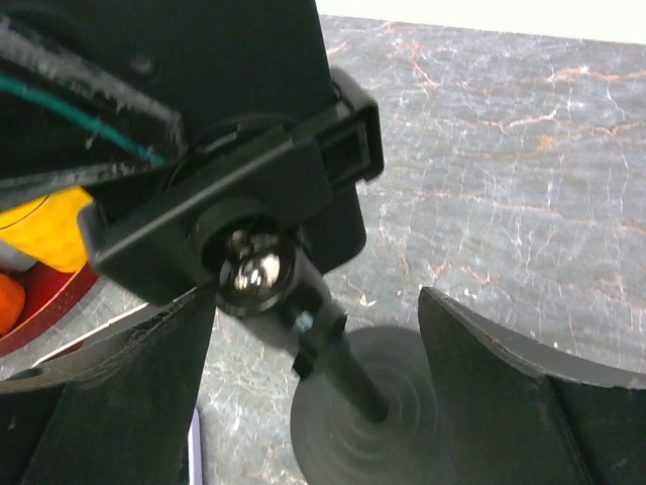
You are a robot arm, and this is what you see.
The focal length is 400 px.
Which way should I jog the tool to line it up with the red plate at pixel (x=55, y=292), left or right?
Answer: left
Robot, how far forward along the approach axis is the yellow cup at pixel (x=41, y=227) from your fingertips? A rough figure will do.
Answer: 16 centimeters
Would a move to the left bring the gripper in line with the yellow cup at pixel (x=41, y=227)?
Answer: yes
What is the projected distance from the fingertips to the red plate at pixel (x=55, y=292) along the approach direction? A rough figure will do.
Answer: 14 centimeters
